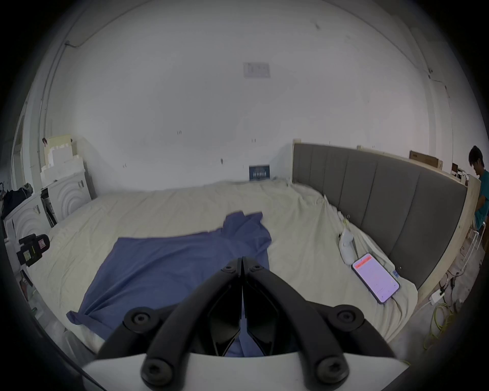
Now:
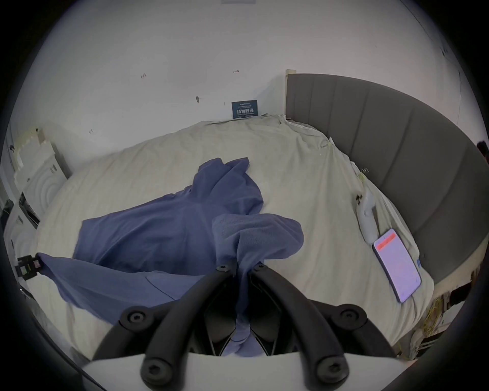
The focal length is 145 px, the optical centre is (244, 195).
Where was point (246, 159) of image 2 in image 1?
[260, 213]
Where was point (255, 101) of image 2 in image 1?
[268, 166]
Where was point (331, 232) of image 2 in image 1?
[318, 258]
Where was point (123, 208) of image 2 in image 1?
[162, 236]
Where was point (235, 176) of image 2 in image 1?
[252, 223]
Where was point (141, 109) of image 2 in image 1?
[174, 161]
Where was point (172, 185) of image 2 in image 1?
[205, 225]
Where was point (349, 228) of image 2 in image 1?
[331, 255]
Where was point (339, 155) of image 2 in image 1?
[329, 208]
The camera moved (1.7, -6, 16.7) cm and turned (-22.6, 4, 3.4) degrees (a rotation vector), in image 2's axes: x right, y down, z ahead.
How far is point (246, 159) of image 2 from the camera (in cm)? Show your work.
Same point in image 1: (260, 213)
Lens distortion: small
With the camera's turn undone = (260, 213) rotated by (22.6, -4, -3.4) degrees = (249, 154)
Parallax in y = 154 − 159 = -5 px, too small to triangulate
Estimated depth ≈ 40.8 cm
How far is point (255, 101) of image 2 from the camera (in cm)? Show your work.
Same point in image 1: (268, 166)
Lens distortion: too large to triangulate
Estimated depth ≈ 86.9 cm
